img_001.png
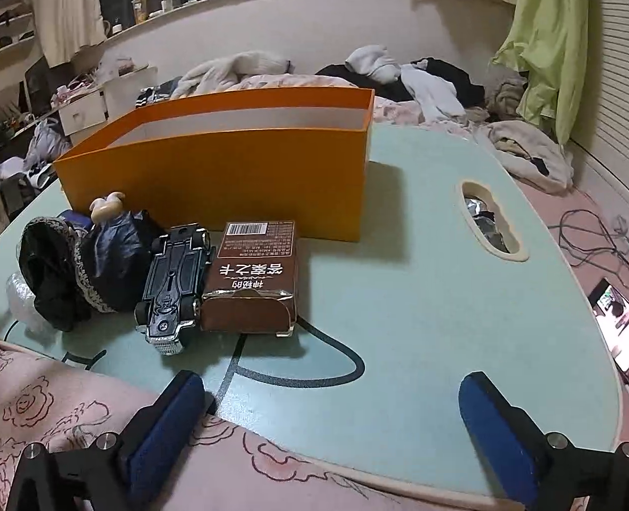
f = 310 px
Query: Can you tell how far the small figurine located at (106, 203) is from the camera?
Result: Approximately 0.159 m.
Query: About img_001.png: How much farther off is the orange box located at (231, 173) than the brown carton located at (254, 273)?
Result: The orange box located at (231, 173) sits 0.032 m further back.
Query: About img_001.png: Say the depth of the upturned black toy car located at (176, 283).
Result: The upturned black toy car located at (176, 283) sits about 0.122 m away.
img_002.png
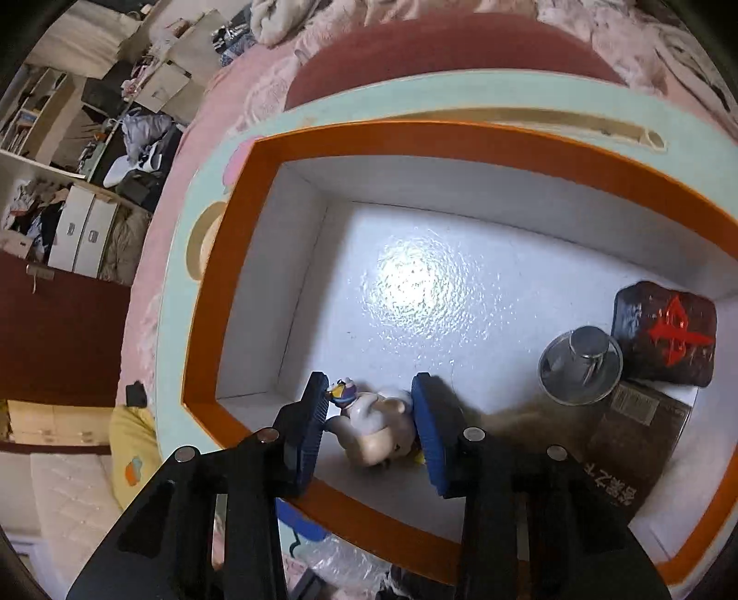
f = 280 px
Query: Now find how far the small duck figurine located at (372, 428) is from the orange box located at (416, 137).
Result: Around 0.104 m, point to point.
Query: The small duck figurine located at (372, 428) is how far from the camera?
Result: Depth: 0.101 m.
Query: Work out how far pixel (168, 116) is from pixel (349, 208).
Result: The distance is about 1.619 m.
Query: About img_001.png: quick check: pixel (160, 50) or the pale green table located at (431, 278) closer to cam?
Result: The pale green table located at (431, 278) is closest.
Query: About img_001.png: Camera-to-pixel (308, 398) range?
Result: The depth is 0.107 m.
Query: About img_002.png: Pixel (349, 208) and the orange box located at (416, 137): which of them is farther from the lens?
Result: That's pixel (349, 208).
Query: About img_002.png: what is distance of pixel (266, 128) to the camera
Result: I'd estimate 0.208 m.
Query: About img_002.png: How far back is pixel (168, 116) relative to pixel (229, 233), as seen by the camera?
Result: By about 0.838 m.
